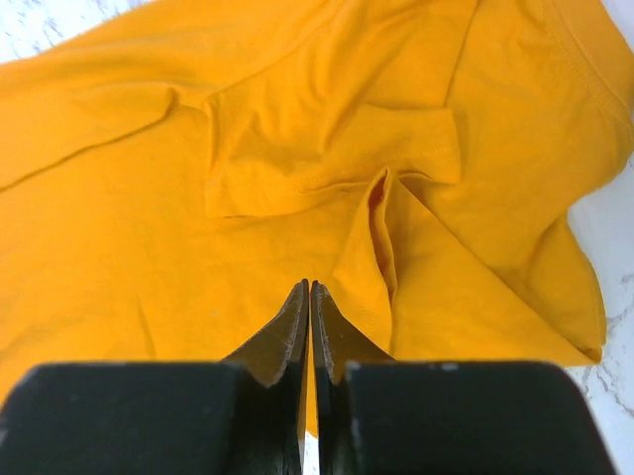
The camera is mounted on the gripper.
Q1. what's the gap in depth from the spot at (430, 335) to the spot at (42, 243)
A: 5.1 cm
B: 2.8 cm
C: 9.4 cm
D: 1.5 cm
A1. C

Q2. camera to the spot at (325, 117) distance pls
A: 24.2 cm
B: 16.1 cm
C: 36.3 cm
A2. A

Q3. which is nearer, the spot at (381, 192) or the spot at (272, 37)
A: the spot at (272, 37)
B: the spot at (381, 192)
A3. B

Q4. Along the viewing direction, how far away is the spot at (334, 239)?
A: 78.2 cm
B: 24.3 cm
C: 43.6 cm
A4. B

